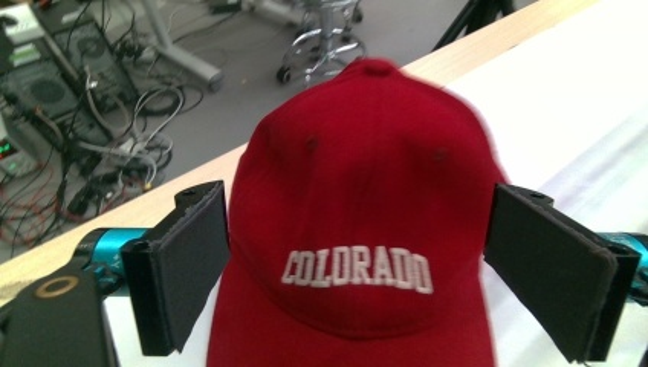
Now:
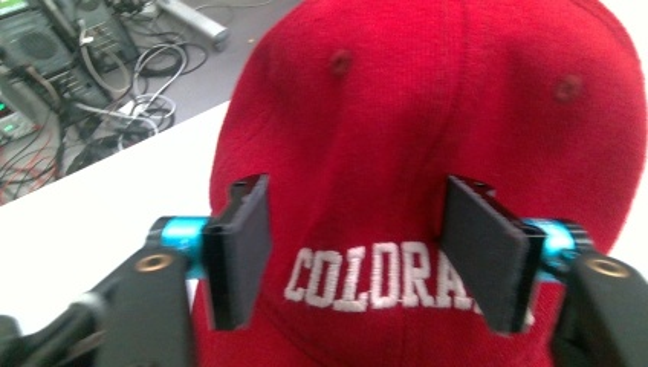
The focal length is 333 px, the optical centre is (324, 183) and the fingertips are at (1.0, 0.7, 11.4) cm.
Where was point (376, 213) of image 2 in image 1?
[334, 229]
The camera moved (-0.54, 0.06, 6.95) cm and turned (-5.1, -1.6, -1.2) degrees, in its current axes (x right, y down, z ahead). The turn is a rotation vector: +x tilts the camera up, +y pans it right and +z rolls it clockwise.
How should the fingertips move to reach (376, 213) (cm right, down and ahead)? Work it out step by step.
Same point in image 1: (334, 229)
Lens distortion: small
Without the rotation = (334, 229) rotated by (5.1, 1.6, 1.2) degrees = (343, 199)
Disparity in x = 343 - 376 = -33 px
Pixels from centre = 343 - 324 = 19 px
Depth = (focal length * move right - pixels from centre * move ahead) / disparity = (333 * (-0.54) - 19 * 6.95) / (-33) = (-179.82 - 132.05) / (-33) = -311.87 / (-33) = 9.5 cm
Right of the camera = (x - centre x) * depth / focal length = (376 - 324) * 9.5 / 333 = 1.5 cm
Down from the camera = (y - centre y) * depth / focal length = (213 - 183) * 9.5 / 333 = 0.9 cm
From the fingertips = (right, down, depth) - fingertips = (1.5, 0.9, 9.5) - (1.0, 0.7, 11.4) = (0.5, 0.2, -1.9) cm
If I closed now, would that point be between the fingertips? yes
